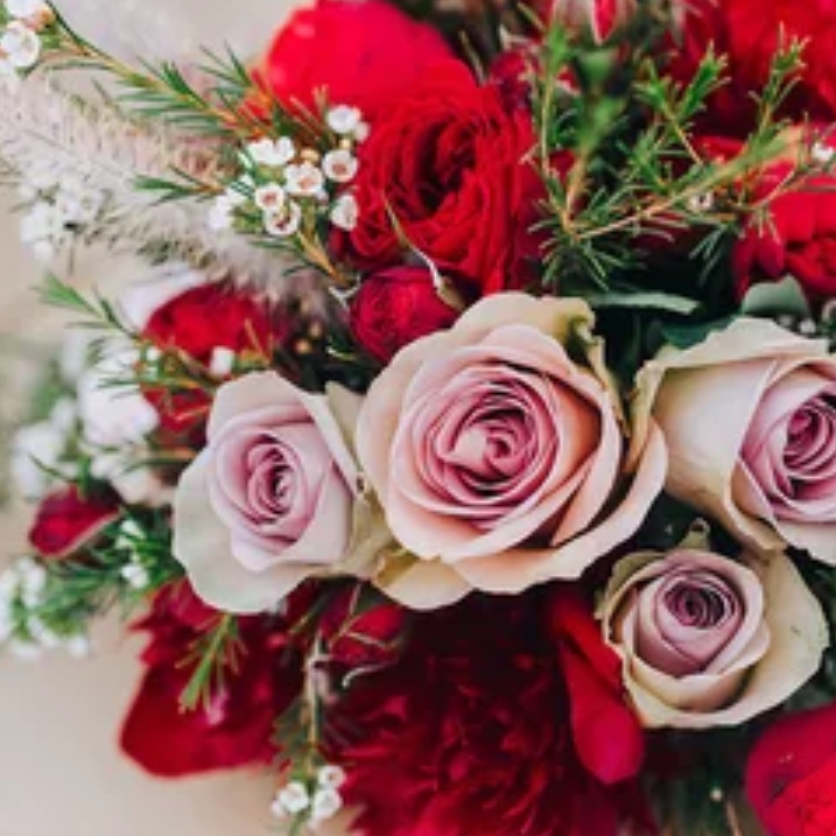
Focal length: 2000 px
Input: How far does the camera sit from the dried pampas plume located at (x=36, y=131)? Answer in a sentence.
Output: In camera coordinates, the dried pampas plume located at (x=36, y=131) has a depth of 38.0 cm.
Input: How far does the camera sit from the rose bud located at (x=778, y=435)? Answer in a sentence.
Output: The distance between the lens and the rose bud located at (x=778, y=435) is 37.6 cm.
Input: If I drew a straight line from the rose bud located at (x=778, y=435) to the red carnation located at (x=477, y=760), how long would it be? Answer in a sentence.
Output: Going straight from the rose bud located at (x=778, y=435) to the red carnation located at (x=477, y=760) covers 8.8 cm.
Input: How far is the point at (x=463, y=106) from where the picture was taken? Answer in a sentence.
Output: The point at (x=463, y=106) sits 38.8 cm from the camera.
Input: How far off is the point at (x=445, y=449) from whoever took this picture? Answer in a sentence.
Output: The z-distance from the camera to the point at (x=445, y=449) is 36.9 cm.
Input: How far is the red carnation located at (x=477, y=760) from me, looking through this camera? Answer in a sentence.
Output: In this image, the depth of the red carnation located at (x=477, y=760) is roughly 39.2 cm.
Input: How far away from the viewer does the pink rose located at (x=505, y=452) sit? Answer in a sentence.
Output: From the viewpoint of this photo, the pink rose located at (x=505, y=452) is 37.4 cm away.
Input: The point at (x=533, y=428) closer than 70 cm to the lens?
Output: yes
